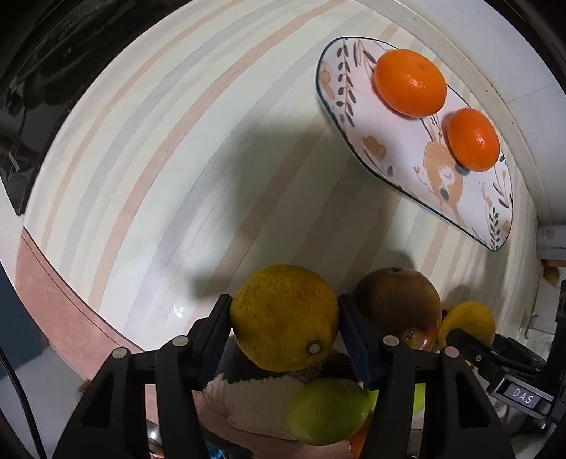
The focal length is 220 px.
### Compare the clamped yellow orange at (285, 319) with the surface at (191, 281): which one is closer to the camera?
the clamped yellow orange at (285, 319)

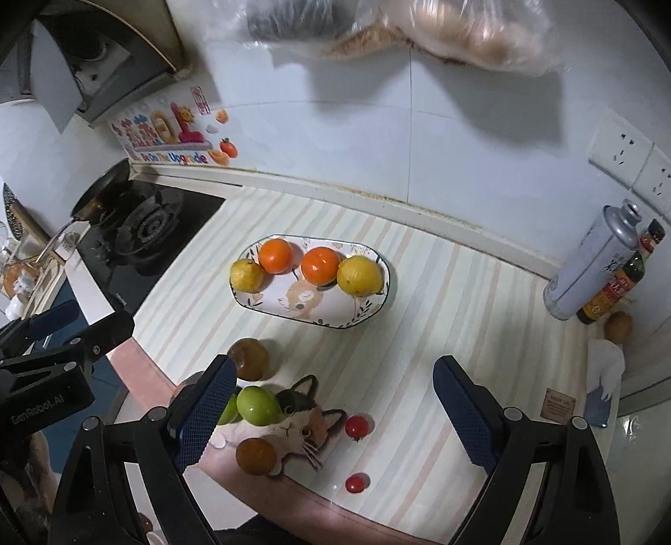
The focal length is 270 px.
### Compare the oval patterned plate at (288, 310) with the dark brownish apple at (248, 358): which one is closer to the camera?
the dark brownish apple

